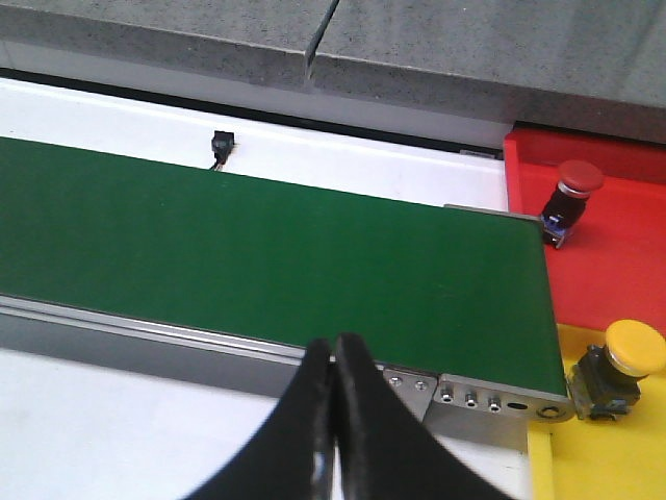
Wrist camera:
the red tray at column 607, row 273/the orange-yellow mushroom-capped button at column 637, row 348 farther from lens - the red tray
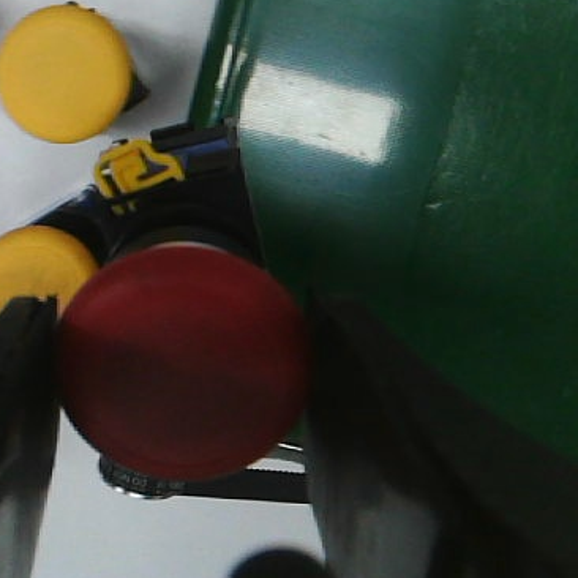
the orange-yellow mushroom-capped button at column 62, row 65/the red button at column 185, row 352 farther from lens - the orange-yellow mushroom-capped button
